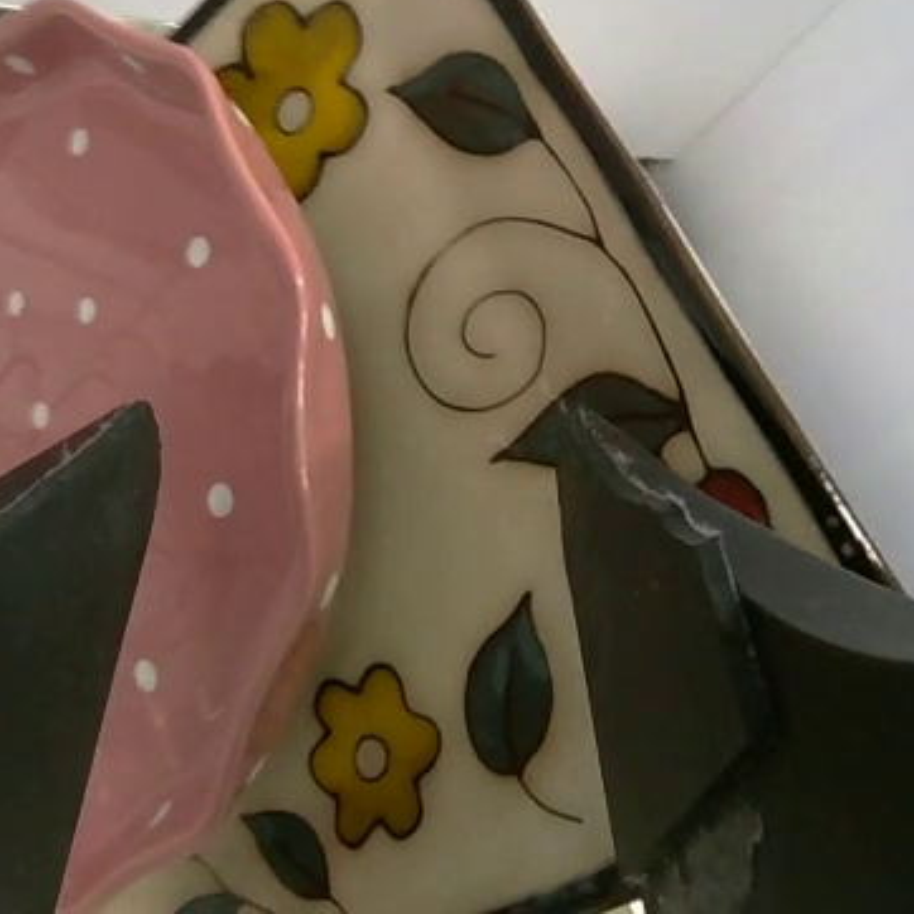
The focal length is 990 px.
| camera depth of the pink dotted plate @ <74, 233> | 0.223 m |
| left/right shift for the pink dotted plate @ <74, 233> | 0.067 m to the left |
